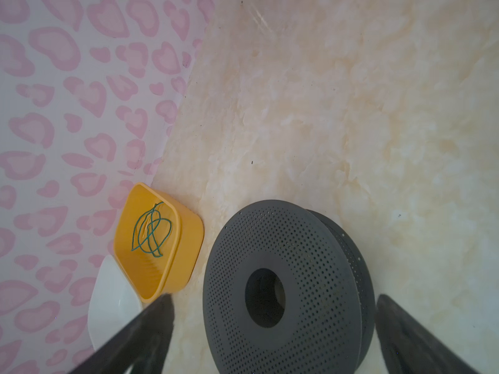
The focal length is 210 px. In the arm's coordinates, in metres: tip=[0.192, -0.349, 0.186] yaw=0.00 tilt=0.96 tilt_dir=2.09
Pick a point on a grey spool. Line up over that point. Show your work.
Grey spool: pixel (288, 301)
Spot straight below the gripper: (344, 285)
Gap right in the image: about -0.058 m
Gap up in the image: about -0.016 m
Image right, in the arm's axes = (cos(yaw), sin(yaw)) = (cos(0.00), sin(0.00)) = (1.000, 0.000)
Image up, in the arm's axes = (-sin(yaw), cos(yaw)) = (0.000, 1.000)
Move = gap right * image right + gap up * image up = -0.058 * (1.000, 0.000) + (-0.016) * (0.000, 1.000) = (-0.058, -0.016) m
Goal = tip + move = (0.192, -0.349) + (-0.058, -0.016) = (0.134, -0.365) m
Distance to move = sqrt((-0.058)^2 + (-0.016)^2) = 0.060 m
Already lined up (within 0.02 m)? 0.060 >= 0.02, so no
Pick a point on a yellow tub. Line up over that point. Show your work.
Yellow tub: pixel (168, 273)
Spot straight below the gripper: (344, 285)
Gap right in the image: about -0.293 m
Gap up in the image: about 0.004 m
Image right, in the arm's axes = (cos(yaw), sin(yaw)) = (cos(0.00), sin(0.00)) = (1.000, 0.000)
Image up, in the arm's axes = (-sin(yaw), cos(yaw)) = (0.000, 1.000)
Move = gap right * image right + gap up * image up = -0.293 * (1.000, 0.000) + 0.004 * (0.000, 1.000) = (-0.293, 0.004) m
Goal = tip + move = (0.192, -0.349) + (-0.293, 0.004) = (-0.101, -0.345) m
Distance to move = sqrt((-0.293)^2 + 0.004^2) = 0.293 m
Already lined up (within 0.02 m)? 0.293 >= 0.02, so no
